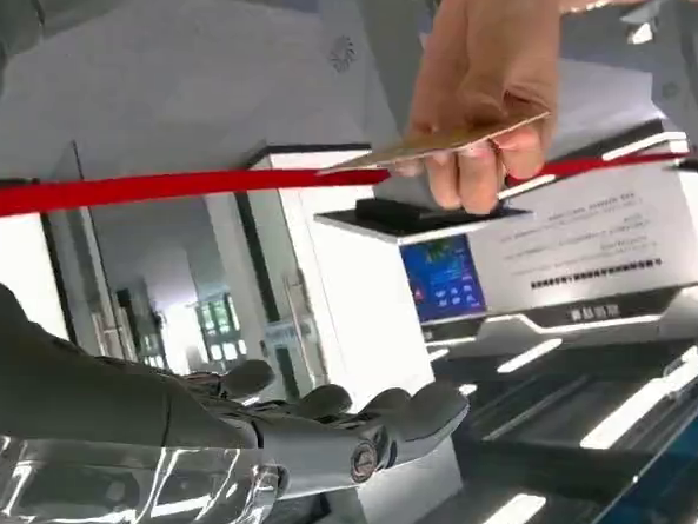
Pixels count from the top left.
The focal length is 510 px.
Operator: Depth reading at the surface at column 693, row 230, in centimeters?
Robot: roughly 604 cm
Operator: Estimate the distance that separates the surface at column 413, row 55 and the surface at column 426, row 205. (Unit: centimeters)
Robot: roughly 41 cm
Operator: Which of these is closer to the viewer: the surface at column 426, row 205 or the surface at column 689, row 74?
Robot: the surface at column 426, row 205
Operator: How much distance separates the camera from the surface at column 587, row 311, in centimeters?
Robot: roughly 670 cm
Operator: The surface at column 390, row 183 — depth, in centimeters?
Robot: roughly 128 cm
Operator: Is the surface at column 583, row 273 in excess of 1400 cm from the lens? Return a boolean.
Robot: false
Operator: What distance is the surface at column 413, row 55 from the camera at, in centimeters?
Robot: roughly 130 cm
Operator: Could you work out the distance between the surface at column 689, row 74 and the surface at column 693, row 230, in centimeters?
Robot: roughly 403 cm
